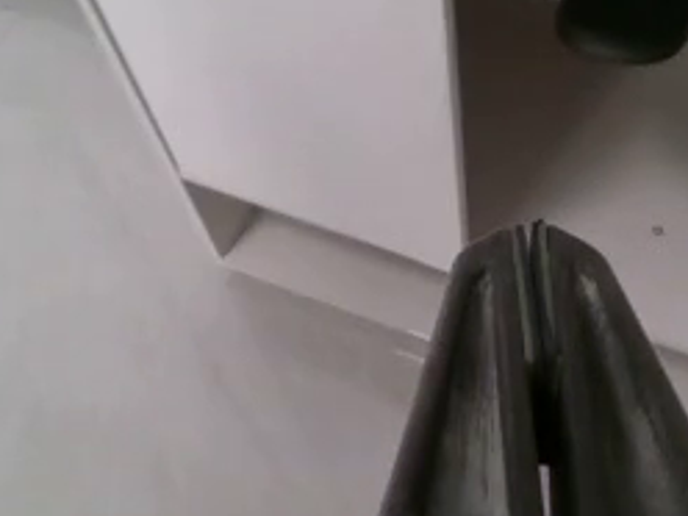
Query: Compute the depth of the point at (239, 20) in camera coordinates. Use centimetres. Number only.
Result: 60.2
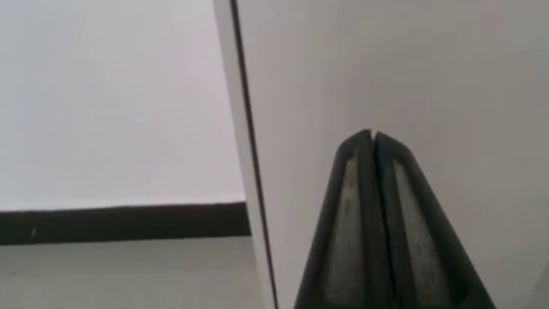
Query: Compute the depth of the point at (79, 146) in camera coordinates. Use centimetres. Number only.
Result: 80.6
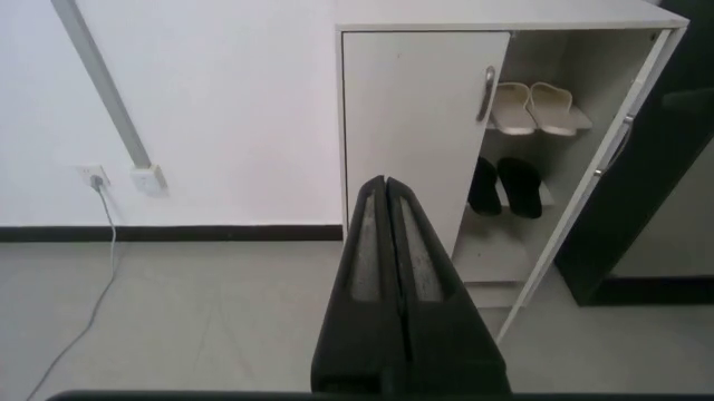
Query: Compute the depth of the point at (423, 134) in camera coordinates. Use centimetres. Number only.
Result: 72.9
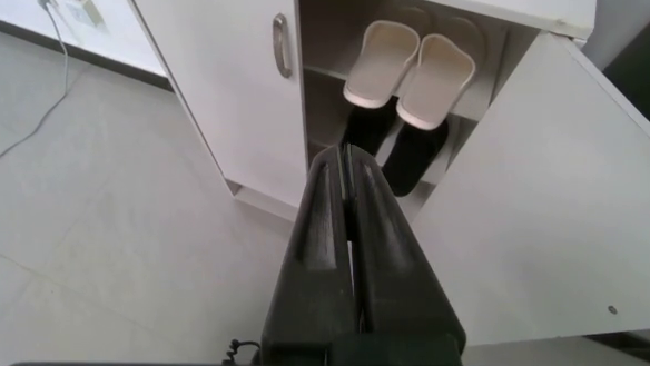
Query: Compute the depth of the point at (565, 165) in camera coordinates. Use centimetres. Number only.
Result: 39.5
